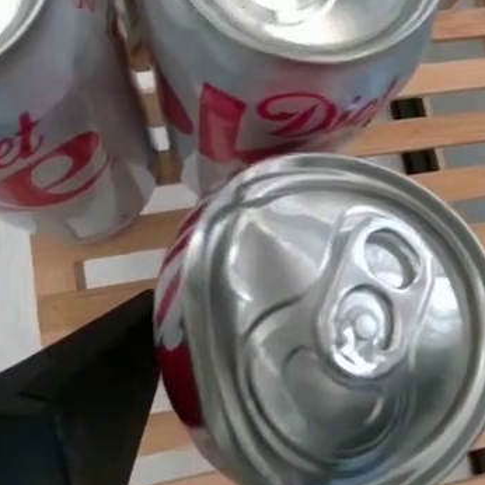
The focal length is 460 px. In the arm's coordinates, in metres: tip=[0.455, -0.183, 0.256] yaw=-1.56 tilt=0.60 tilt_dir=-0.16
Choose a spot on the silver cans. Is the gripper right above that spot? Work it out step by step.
Silver cans: at (279, 70)
Going straight down, the gripper lands at: (309, 315)
Offset right in the picture ≈ -0.013 m
Offset up in the picture ≈ 0.040 m
Picture right, in the arm's axes = (cos(yaw), sin(yaw)) = (cos(-1.56), sin(-1.56)) = (0.011, -1.000)
Picture up, in the arm's axes = (-sin(yaw), cos(yaw)) = (1.000, 0.011)
Move = offset right × picture right + offset up × picture up = -0.013 × (0.011, -1.000) + 0.040 × (1.000, 0.011) = (0.040, 0.013) m
Goal = tip + move = (0.455, -0.183) + (0.040, 0.013) = (0.495, -0.170) m
Distance to move = √(0.040² + 0.013²) = 0.042 m
Lined up (within 0.02 m)? 0.042 ≥ 0.02, so no
